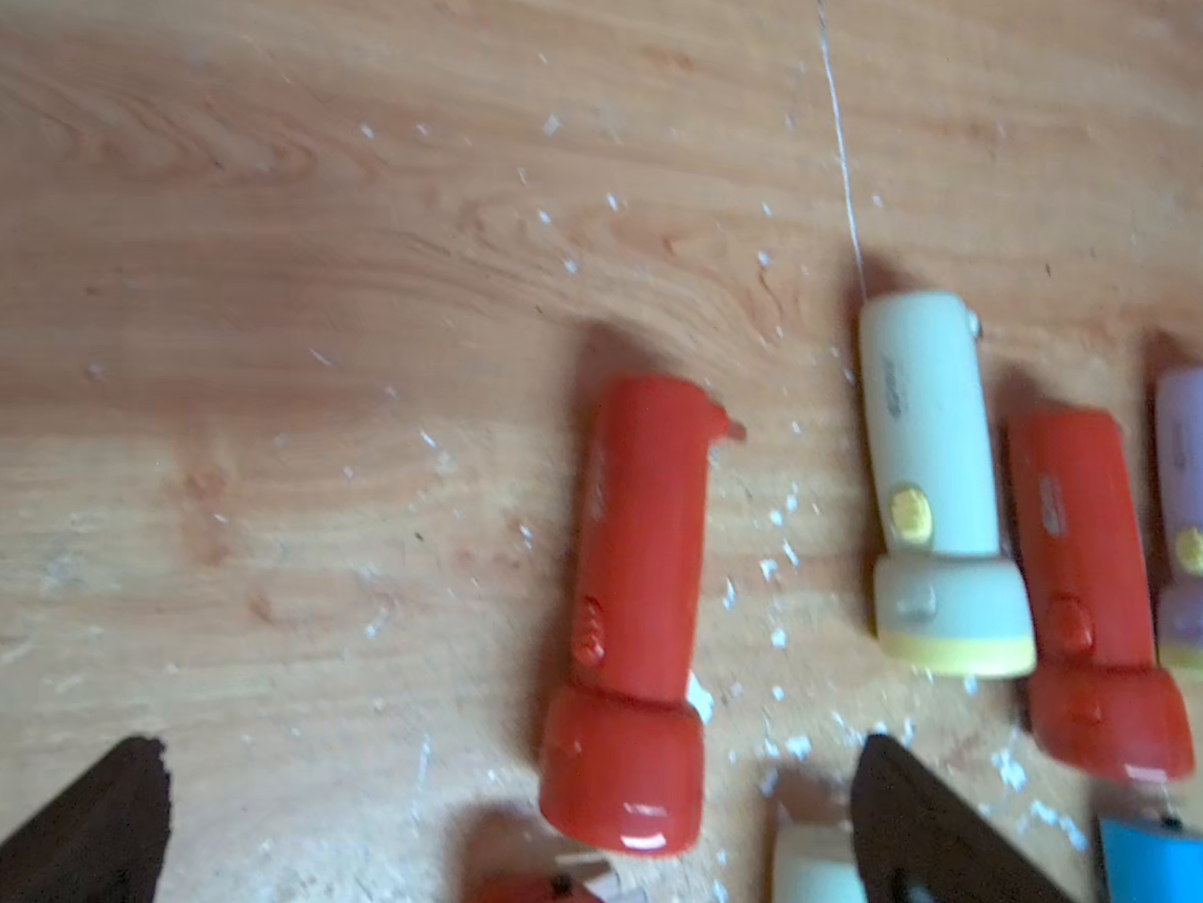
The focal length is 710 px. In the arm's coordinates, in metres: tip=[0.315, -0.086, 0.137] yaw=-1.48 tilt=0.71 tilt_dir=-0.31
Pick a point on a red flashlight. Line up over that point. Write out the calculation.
Red flashlight: pixel (1112, 724)
Spot straight below the gripper: (375, 627)
Gap right in the picture ~ 0.257 m
Gap up in the picture ~ -0.042 m
Picture right, in the arm's axes = (cos(yaw), sin(yaw)) = (cos(-1.48), sin(-1.48)) = (0.091, -0.996)
Picture up, in the arm's axes = (-sin(yaw), cos(yaw)) = (0.996, 0.091)
Move = gap right * picture right + gap up * picture up = 0.257 * (0.091, -0.996) + (-0.042) * (0.996, 0.091) = (-0.018, -0.260) m
Goal = tip + move = (0.315, -0.086) + (-0.018, -0.260) = (0.297, -0.346) m
Length of the move = sqrt((-0.018)**2 + (-0.260)**2) = 0.261 m
Lined up before the move (within 0.02 m)? 0.261 >= 0.02, so no
